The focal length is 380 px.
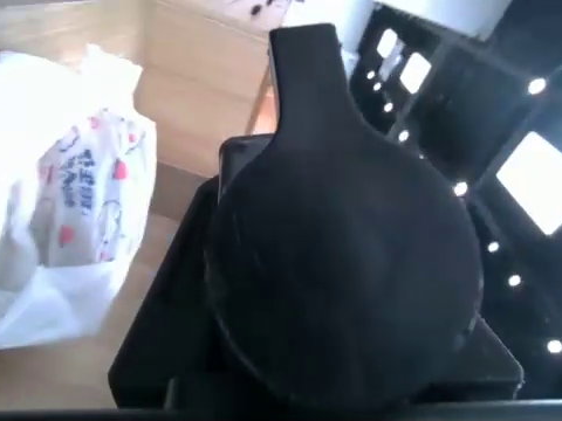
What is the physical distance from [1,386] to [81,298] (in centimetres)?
17.9

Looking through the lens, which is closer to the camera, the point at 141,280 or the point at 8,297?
the point at 8,297

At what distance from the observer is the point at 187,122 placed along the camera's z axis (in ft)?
2.656

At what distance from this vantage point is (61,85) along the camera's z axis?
31.0 centimetres

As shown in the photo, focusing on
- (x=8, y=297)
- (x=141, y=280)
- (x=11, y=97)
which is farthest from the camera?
(x=141, y=280)

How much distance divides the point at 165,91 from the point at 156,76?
3.5 centimetres

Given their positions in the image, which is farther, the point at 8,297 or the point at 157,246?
the point at 157,246

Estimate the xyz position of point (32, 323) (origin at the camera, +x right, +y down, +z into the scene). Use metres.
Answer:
(-0.291, 0.133, 0.424)

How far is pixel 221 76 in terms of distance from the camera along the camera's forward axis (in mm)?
770

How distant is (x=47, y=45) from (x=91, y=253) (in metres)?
0.261

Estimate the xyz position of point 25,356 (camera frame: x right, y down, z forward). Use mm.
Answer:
(-377, 216, 533)

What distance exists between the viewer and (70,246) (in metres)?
0.516

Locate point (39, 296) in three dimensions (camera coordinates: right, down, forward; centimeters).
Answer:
(-30.1, 10.7, 45.2)

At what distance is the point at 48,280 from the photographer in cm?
47.1

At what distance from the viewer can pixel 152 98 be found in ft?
2.603

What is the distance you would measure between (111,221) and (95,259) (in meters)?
0.055

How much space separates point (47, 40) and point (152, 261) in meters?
0.468

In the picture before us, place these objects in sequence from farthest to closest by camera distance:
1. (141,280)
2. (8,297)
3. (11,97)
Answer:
(141,280) > (8,297) > (11,97)

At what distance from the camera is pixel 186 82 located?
77.7 cm

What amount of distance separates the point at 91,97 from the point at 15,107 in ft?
0.200

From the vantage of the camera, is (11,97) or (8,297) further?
(8,297)

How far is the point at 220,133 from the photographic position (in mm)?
822

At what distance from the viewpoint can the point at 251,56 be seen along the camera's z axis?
750mm
